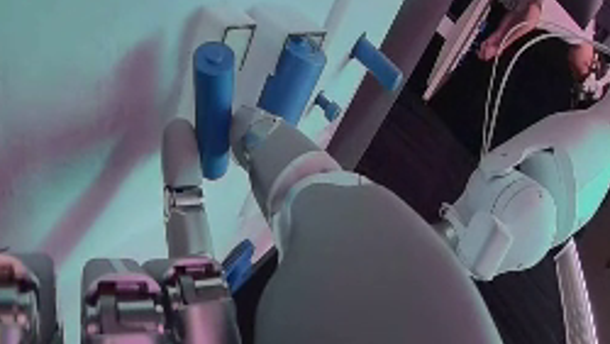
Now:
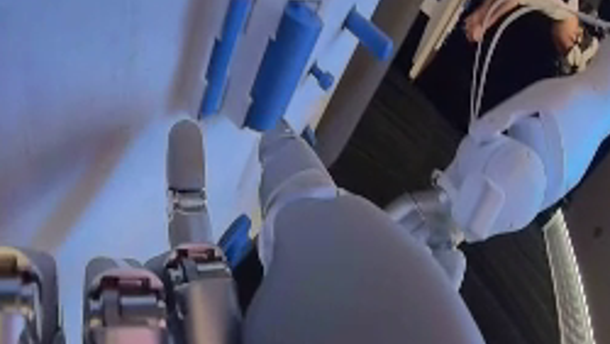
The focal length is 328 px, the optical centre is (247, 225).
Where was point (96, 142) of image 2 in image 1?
[84, 173]
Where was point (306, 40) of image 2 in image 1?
[308, 75]
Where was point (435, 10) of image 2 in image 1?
[451, 32]
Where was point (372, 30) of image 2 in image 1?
[381, 59]
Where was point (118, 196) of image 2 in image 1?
[109, 223]
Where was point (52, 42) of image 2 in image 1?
[33, 78]
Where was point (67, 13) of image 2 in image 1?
[47, 49]
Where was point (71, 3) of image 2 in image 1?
[52, 39]
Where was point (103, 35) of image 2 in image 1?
[88, 69]
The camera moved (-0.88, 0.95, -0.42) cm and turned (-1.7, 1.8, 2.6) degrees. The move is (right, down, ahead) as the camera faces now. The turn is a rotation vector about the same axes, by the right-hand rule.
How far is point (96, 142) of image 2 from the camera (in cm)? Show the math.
Match in image 1: (84, 173)
Lens distortion: too large to triangulate
Estimated depth ≈ 12.2 cm
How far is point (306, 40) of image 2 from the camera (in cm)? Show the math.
Match in image 1: (308, 75)
Lens distortion: too large to triangulate
Estimated depth ≈ 14.8 cm
